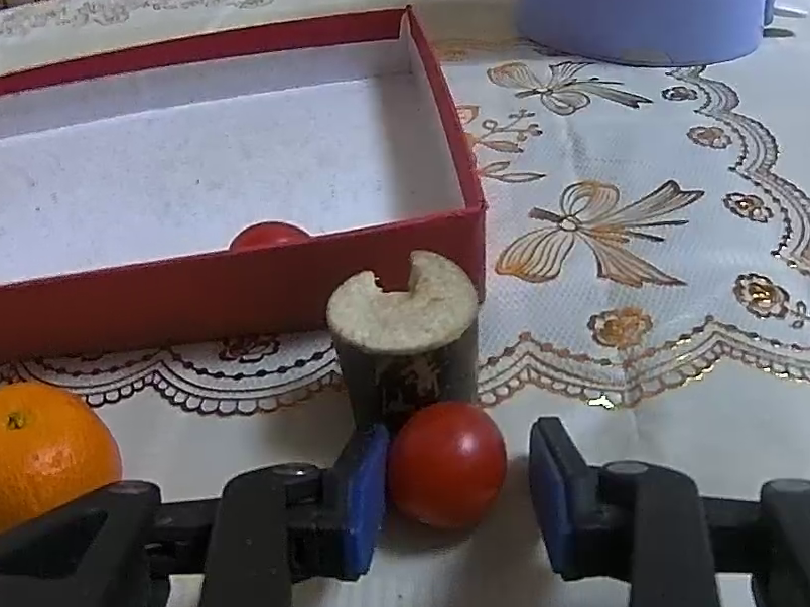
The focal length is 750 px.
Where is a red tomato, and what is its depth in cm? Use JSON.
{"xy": [448, 453], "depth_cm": 13.3}
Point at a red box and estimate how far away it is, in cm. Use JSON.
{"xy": [28, 185], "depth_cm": 29.8}
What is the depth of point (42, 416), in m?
0.144
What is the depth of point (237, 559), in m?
0.073
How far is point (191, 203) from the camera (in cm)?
27.2
